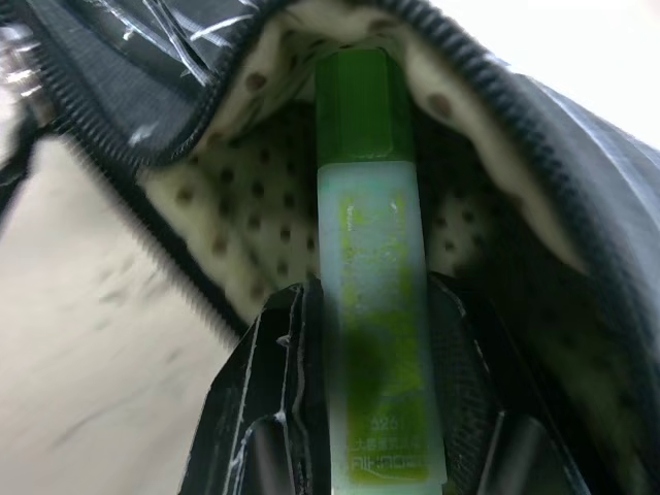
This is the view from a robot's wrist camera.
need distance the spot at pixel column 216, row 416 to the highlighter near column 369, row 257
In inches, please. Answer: 1.7 inches
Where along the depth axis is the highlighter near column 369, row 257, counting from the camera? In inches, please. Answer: 3.4 inches
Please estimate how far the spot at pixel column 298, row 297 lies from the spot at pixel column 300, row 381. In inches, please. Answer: 0.9 inches
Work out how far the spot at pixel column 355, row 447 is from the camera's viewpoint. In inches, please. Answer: 3.2 inches
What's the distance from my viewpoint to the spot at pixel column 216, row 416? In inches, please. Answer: 2.4 inches
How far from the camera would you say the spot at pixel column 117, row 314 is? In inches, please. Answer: 5.8 inches
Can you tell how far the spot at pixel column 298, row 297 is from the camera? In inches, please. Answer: 3.3 inches
